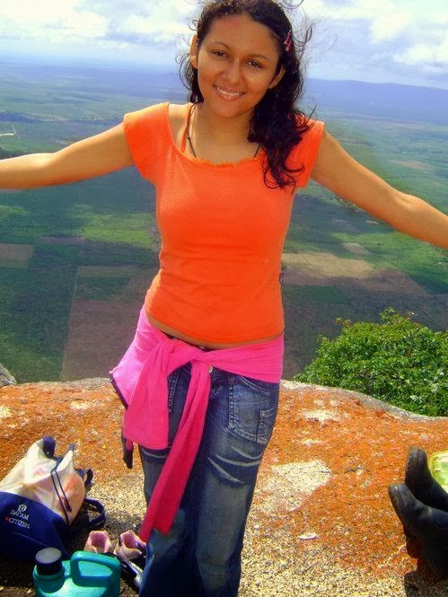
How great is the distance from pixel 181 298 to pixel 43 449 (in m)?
1.85

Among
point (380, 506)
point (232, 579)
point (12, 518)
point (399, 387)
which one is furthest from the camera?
point (399, 387)

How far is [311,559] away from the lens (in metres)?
3.50

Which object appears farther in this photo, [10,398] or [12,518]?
[10,398]

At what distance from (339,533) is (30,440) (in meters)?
2.33

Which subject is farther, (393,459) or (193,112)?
(393,459)

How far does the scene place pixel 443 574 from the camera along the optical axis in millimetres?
3173

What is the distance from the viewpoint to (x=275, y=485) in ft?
13.9

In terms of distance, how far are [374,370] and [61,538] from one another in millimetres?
9256

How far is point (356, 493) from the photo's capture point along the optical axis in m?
4.03

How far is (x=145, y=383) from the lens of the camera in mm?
2438

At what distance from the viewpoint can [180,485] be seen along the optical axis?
8.01 ft

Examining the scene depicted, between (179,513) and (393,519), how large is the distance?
5.71 ft

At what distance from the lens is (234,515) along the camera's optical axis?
2.37 meters

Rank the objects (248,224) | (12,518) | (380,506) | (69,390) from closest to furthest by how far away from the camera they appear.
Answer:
1. (248,224)
2. (12,518)
3. (380,506)
4. (69,390)

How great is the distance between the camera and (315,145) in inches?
92.5

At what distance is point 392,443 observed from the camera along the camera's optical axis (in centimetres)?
478

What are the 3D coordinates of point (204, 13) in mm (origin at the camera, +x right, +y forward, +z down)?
(-76, 2269, -1096)

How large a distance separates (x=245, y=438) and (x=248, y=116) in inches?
50.2

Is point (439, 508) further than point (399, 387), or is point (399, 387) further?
point (399, 387)

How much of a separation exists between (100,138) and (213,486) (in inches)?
57.7

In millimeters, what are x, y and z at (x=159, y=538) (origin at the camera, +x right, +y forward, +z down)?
(-280, 2595, 1037)

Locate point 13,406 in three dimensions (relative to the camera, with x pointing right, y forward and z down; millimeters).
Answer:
(-1751, 4951, 897)
